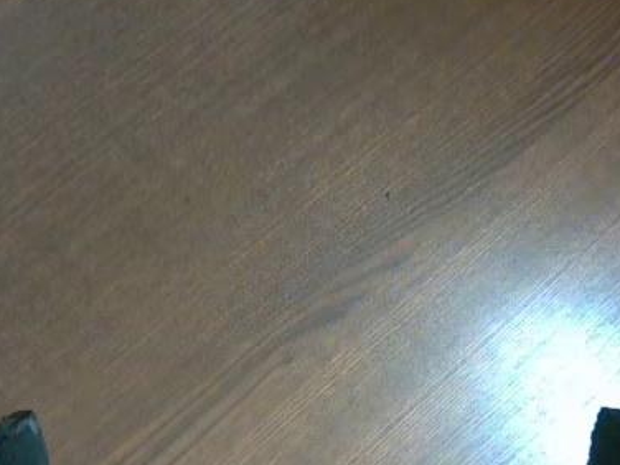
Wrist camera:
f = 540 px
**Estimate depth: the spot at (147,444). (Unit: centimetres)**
31.3 centimeters, roughly.

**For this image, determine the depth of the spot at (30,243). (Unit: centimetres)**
The depth is 31.7 centimeters.

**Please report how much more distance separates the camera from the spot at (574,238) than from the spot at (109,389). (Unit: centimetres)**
4.8 centimeters, approximately.

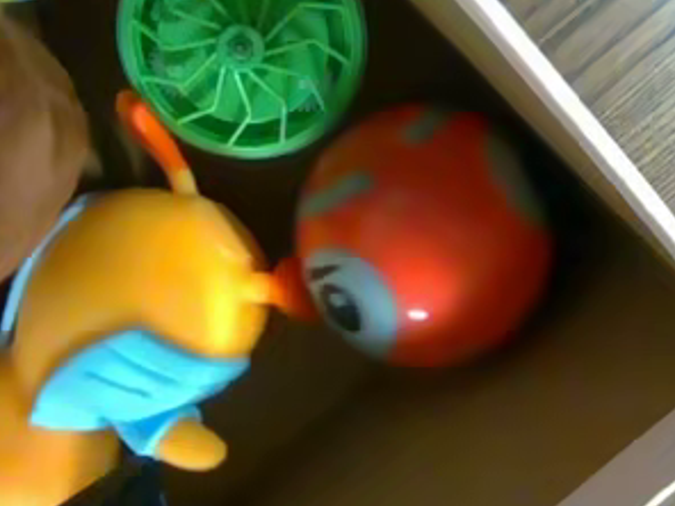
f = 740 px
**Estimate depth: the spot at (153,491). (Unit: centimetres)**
9.9 centimeters, roughly.

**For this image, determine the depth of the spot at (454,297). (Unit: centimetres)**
The depth is 15.4 centimeters.

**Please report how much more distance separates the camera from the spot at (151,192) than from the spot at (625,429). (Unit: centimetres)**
5.0 centimeters, approximately.

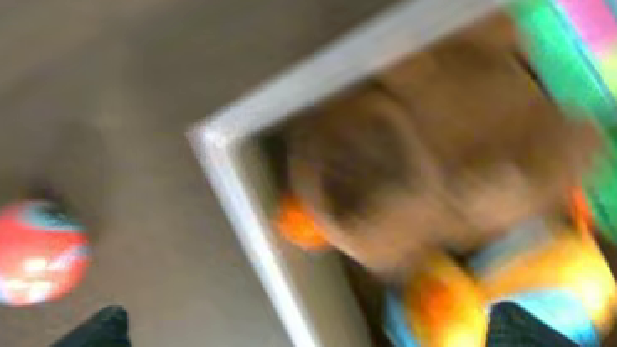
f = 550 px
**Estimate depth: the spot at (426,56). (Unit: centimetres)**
21.2 centimeters, roughly.

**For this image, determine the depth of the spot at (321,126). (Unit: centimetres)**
The depth is 21.7 centimeters.

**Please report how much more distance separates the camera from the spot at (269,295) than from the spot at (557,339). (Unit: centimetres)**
24.7 centimeters, approximately.

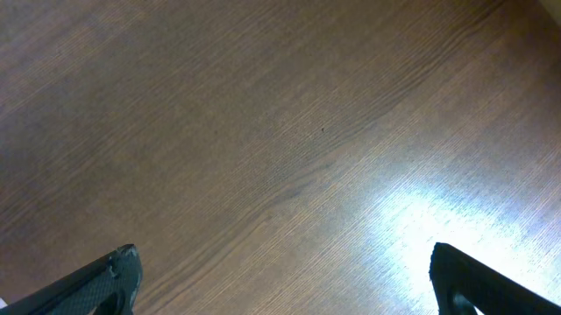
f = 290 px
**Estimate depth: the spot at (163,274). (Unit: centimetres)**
31.3 centimeters, roughly.

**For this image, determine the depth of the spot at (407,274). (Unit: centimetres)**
The depth is 34.5 centimeters.

